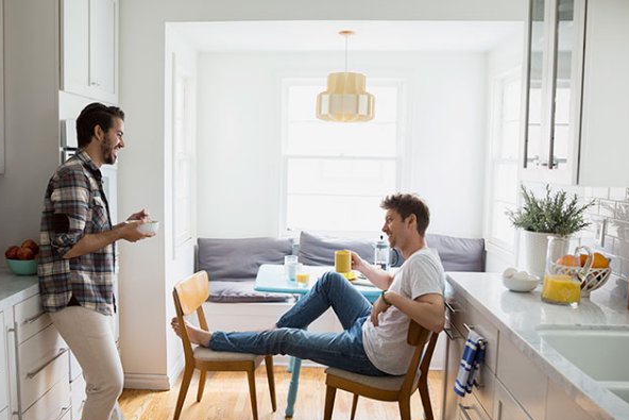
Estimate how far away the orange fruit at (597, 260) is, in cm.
260.2
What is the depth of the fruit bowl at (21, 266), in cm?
298.2
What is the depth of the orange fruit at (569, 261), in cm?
255.5
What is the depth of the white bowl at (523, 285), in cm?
273.6
